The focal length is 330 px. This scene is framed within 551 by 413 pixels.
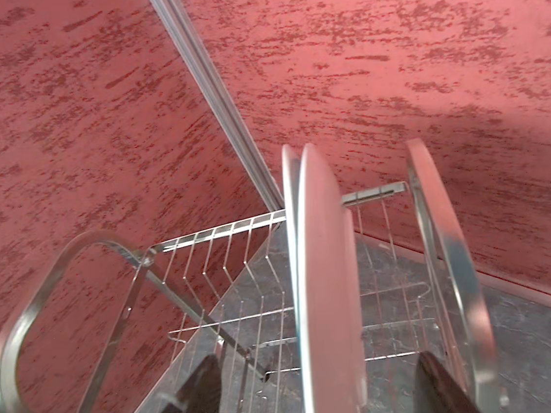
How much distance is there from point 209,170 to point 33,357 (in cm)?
40.3

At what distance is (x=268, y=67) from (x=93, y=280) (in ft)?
1.484

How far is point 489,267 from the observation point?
53.0 cm

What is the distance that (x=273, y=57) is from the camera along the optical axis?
517 mm

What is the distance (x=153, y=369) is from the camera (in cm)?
73.3

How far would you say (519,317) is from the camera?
18.72 inches

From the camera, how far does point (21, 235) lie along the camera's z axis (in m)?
0.528

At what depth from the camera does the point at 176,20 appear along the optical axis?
1.912ft

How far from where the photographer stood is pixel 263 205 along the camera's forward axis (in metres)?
0.862

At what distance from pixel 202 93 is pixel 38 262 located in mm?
380

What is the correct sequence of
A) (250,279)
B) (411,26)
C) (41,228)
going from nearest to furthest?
(411,26), (41,228), (250,279)

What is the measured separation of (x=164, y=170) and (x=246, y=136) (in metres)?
0.187

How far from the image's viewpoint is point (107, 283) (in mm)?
630

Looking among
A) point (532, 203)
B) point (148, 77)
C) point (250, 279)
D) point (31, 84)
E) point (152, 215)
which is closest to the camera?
point (532, 203)

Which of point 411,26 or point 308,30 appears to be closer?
point 411,26

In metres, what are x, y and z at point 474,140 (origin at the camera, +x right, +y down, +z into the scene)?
(0.248, -0.078, 0.382)

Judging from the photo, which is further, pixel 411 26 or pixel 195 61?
pixel 195 61

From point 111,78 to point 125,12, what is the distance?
0.103m

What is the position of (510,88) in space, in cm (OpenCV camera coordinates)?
(24.6, -11.5, 31.3)

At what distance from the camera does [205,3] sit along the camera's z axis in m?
0.534

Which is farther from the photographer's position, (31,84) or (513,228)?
(31,84)

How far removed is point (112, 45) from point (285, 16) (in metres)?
0.292

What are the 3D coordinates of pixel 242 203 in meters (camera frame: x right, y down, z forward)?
(-0.076, -0.009, 0.807)
